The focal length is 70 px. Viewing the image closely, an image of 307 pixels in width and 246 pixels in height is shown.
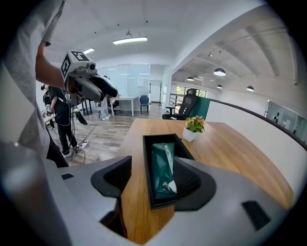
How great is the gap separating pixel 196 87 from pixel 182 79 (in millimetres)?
1329

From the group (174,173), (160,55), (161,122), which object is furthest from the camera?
(160,55)

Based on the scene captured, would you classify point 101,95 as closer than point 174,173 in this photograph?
No

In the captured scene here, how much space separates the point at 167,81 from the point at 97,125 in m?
3.78

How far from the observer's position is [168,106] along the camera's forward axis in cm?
400.1

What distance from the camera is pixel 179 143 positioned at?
235 millimetres

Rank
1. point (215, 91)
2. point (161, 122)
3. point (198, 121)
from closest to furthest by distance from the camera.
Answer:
point (198, 121)
point (161, 122)
point (215, 91)

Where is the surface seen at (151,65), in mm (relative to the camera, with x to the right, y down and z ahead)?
(-94, -2913, 3152)

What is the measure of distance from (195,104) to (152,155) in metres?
1.57

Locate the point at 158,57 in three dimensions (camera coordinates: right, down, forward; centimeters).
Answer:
(23.9, -314.1, 286.2)

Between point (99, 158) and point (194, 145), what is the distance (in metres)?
1.44

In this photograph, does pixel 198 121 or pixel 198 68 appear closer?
pixel 198 121

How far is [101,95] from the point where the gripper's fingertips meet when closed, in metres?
0.17

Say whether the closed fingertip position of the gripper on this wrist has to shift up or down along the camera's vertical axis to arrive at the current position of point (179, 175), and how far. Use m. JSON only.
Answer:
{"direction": "down", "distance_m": 0.019}

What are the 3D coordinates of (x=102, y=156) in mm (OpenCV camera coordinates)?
(-909, 619, 1054)

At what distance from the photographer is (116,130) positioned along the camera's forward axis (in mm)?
1920

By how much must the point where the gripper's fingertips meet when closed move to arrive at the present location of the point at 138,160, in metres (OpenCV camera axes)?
(-0.055, 0.098, 0.156)

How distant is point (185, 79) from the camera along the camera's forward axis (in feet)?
15.27

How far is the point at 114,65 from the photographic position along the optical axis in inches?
116.71

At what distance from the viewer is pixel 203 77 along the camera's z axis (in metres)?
4.26

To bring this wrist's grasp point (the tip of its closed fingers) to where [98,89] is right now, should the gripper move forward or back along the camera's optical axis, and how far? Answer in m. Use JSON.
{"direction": "forward", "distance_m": 0.032}

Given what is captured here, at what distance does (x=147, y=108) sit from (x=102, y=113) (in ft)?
6.82

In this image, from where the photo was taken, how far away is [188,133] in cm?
36.5

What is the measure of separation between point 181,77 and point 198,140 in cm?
569.3

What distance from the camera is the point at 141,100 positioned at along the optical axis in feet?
11.42

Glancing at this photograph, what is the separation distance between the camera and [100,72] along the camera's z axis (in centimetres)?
302.0

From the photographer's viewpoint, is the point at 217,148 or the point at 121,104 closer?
the point at 217,148
